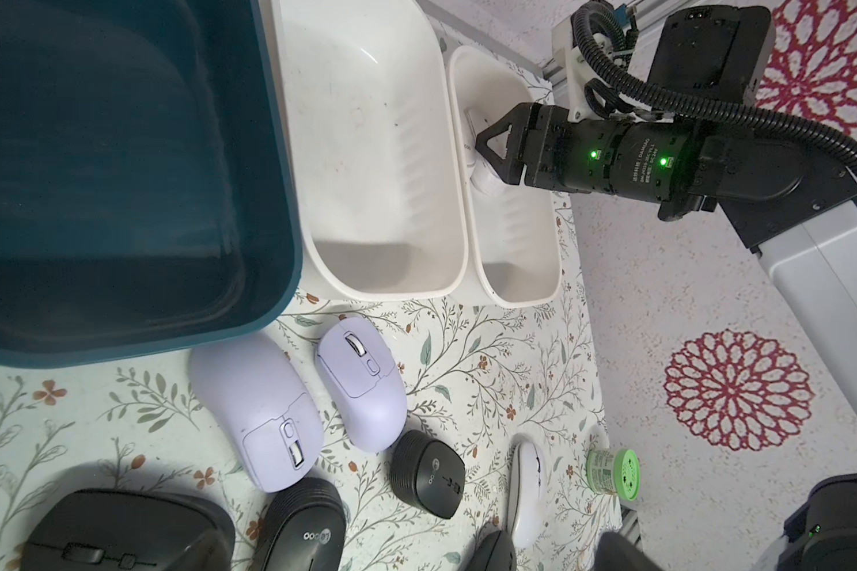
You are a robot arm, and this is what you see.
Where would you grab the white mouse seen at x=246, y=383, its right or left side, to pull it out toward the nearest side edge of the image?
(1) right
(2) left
2
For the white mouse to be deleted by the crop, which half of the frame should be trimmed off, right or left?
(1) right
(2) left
2
